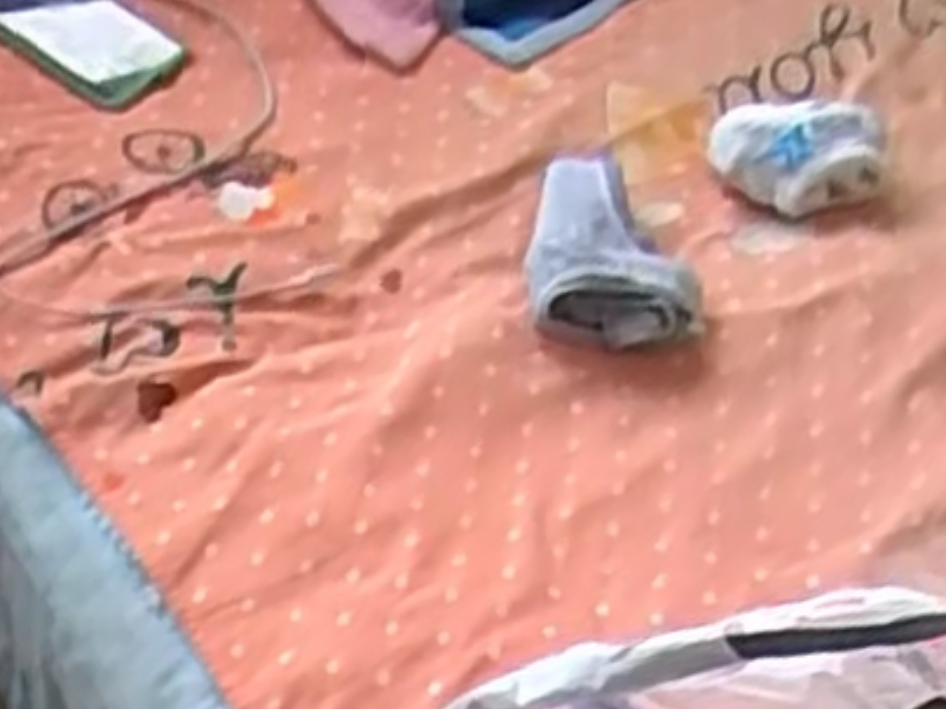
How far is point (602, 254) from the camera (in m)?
0.889
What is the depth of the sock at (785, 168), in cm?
94.5
